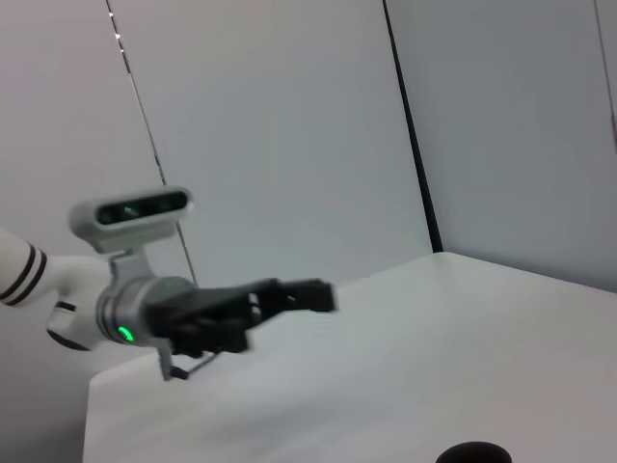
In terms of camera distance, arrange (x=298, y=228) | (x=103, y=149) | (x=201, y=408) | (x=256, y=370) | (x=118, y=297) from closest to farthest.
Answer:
(x=118, y=297) → (x=201, y=408) → (x=256, y=370) → (x=103, y=149) → (x=298, y=228)

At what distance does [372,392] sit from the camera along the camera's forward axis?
0.583 meters

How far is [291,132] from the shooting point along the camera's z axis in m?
0.875

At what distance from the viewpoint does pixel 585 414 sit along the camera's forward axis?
0.467m

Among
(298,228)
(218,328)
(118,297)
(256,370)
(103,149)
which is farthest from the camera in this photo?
(298,228)

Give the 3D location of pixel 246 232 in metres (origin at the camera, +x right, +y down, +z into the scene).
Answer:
(-0.103, 0.000, 0.874)

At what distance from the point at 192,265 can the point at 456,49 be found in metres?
0.478

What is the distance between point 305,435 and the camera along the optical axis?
53.4 cm

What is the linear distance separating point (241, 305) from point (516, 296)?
0.414 m

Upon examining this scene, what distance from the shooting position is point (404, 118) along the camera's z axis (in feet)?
3.096

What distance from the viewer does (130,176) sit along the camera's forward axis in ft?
2.621

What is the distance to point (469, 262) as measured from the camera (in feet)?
2.979

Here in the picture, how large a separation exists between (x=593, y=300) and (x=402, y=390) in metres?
0.262

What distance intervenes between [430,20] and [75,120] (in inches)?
19.68

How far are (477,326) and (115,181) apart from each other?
50.4 centimetres

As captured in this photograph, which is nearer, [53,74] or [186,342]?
[186,342]

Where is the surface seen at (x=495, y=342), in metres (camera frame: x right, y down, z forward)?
(0.191, 0.117, 0.623)

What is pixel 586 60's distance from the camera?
62.2 centimetres

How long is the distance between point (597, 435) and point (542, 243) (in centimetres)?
37.8

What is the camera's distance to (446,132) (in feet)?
2.896

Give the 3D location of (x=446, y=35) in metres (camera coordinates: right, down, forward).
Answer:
(0.181, -0.271, 0.807)

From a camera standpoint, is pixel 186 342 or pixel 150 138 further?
pixel 150 138
